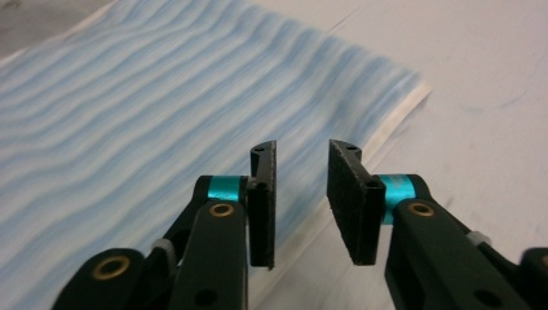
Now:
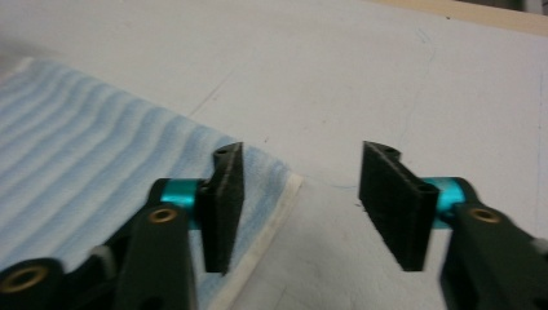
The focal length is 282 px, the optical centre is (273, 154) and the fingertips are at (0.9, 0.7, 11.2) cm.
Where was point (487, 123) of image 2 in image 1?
out of view
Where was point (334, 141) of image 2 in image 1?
[458, 74]
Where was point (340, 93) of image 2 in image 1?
[464, 36]
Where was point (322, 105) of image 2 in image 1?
[446, 43]
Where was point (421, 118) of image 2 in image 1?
out of view
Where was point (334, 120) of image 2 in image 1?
[458, 57]
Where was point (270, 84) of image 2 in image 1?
[393, 20]
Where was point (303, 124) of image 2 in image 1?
[426, 56]
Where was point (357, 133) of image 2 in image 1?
[482, 71]
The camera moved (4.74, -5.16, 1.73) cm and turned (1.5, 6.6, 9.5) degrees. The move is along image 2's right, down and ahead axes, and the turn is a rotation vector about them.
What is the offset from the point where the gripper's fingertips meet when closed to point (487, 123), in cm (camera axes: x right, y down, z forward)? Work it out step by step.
Match in image 1: out of view, so can't triangulate
Estimated depth ≈ 17.5 cm
Right of the camera ≈ 13.5 cm
Down from the camera ≈ -2.0 cm
Offset = (right, down, depth) − fingertips = (13.5, -2.0, 17.5) − (0.9, 0.7, 11.2) = (12.6, -2.7, 6.3) cm
Between the fingers? no
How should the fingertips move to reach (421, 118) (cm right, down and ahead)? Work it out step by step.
Match in image 1: out of view, so can't triangulate
Estimated depth ≈ 18.1 cm
Right of the camera = (x − centre x) × depth ÷ focal length = (421 − 273) × 18.1 ÷ 282 = 9.5 cm
Down from the camera = (y − centre y) × depth ÷ focal length = (118 − 154) × 18.1 ÷ 282 = -2.3 cm
Offset = (right, down, depth) − fingertips = (9.5, -2.3, 18.1) − (0.9, 0.7, 11.2) = (8.6, -3.0, 6.9) cm
Between the fingers? no
